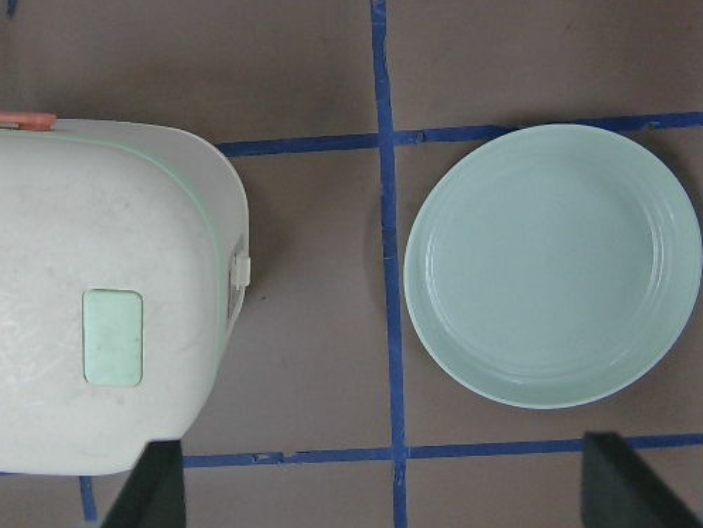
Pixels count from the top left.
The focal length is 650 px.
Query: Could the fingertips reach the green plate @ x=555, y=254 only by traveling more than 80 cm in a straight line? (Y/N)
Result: N
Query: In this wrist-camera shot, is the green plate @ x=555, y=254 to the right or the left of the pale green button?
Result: right
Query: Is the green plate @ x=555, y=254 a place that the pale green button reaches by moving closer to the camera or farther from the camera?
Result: farther
